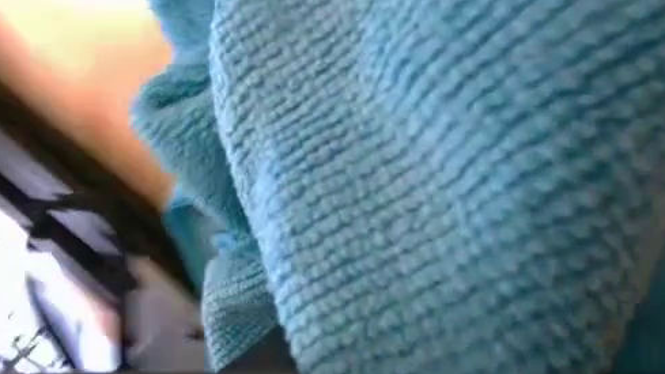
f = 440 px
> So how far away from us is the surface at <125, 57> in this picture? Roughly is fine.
14 cm
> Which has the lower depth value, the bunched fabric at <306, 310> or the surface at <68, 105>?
The bunched fabric at <306, 310>
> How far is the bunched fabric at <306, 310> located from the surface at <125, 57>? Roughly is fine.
12 cm
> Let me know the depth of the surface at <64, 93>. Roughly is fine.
17 cm
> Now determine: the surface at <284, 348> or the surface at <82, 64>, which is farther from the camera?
The surface at <82, 64>
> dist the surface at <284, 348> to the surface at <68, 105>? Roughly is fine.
15 cm
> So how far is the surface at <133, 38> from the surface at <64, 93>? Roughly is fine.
5 cm
